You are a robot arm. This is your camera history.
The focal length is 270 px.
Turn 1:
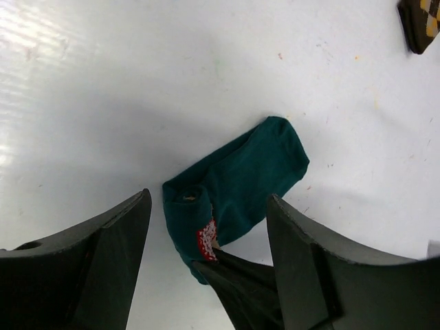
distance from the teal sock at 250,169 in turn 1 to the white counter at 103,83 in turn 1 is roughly 14.4 centimetres
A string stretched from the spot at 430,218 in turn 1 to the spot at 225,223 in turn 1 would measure 46.8 centimetres.
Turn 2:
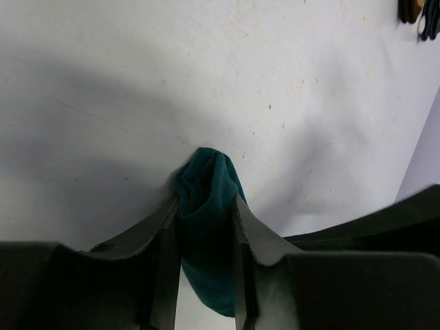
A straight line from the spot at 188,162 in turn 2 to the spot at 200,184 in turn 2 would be 1.5 centimetres long.
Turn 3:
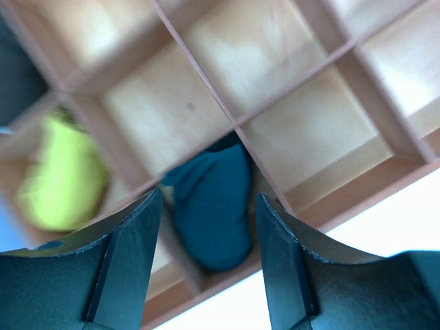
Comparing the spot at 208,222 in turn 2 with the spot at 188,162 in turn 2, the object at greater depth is the spot at 188,162 in turn 2.
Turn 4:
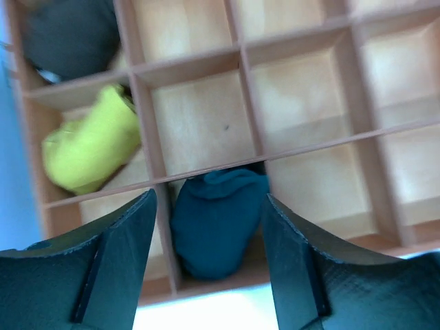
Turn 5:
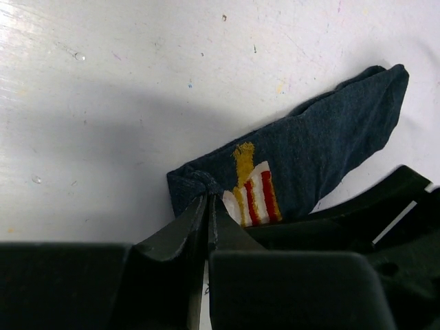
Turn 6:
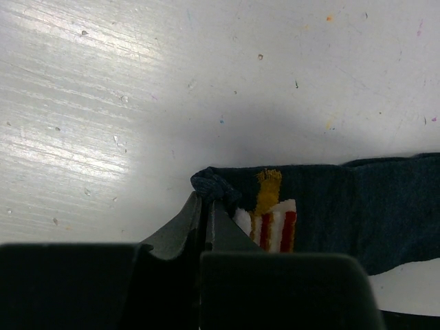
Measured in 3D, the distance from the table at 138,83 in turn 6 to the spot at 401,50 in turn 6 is 15.1 centimetres.
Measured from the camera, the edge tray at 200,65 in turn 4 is 21.1 centimetres away.
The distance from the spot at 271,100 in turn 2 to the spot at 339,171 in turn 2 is 17.9 centimetres.
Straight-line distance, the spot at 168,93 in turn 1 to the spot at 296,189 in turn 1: 17.6 centimetres.
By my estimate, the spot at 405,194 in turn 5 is 15.0 centimetres from the camera.
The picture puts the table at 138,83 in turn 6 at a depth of 13.7 centimetres.
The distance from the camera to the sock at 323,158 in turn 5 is 19.3 centimetres.
